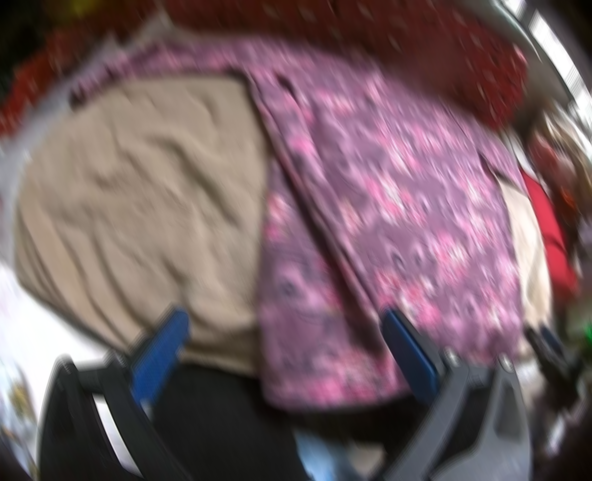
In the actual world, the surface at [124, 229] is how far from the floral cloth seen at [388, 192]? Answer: around 0.235 m
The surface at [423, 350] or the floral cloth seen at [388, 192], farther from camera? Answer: the floral cloth seen at [388, 192]
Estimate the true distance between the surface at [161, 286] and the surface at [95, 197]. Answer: around 0.116 m
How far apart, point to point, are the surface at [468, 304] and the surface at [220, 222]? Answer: around 0.247 m
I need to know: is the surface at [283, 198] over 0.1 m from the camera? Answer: yes
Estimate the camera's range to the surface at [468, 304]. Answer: around 0.169 m
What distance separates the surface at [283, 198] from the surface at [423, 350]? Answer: around 0.138 m
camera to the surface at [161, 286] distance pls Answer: around 0.149 m
